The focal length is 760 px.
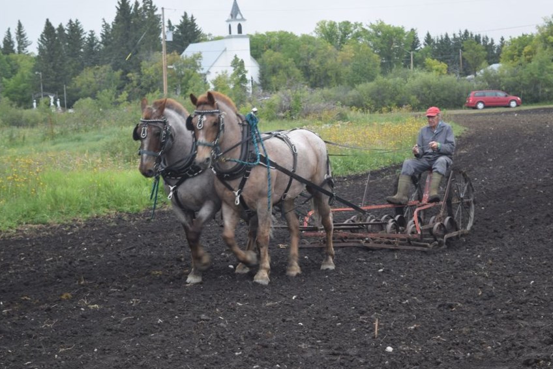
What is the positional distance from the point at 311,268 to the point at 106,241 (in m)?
3.52

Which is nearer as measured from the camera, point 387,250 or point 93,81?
point 387,250

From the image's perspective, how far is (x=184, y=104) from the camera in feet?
93.0

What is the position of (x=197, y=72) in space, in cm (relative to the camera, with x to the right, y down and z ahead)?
(-617, -873, 5910)

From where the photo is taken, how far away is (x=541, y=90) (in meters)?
56.2

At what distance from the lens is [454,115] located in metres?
42.9

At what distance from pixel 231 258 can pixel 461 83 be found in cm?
4939

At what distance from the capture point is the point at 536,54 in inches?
2506

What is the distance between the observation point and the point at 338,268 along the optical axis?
29.5ft

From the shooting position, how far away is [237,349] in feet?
20.1

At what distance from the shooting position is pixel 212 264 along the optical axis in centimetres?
936

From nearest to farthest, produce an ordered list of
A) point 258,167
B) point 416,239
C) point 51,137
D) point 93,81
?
point 258,167
point 416,239
point 51,137
point 93,81

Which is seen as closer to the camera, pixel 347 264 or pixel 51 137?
pixel 347 264

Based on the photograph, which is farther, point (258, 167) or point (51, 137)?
point (51, 137)

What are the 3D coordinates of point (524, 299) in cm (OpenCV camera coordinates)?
(236, 109, 717)

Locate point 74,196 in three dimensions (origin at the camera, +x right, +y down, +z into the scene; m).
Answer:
(-3.66, 0.22, 13.76)

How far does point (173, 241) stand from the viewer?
36.0 ft

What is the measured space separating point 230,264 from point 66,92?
74456mm

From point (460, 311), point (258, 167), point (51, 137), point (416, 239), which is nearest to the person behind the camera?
point (460, 311)

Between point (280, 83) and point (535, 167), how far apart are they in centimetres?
6051

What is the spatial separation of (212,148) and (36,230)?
18.5ft

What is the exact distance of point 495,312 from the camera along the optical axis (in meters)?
6.84

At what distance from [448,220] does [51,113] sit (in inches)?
1125
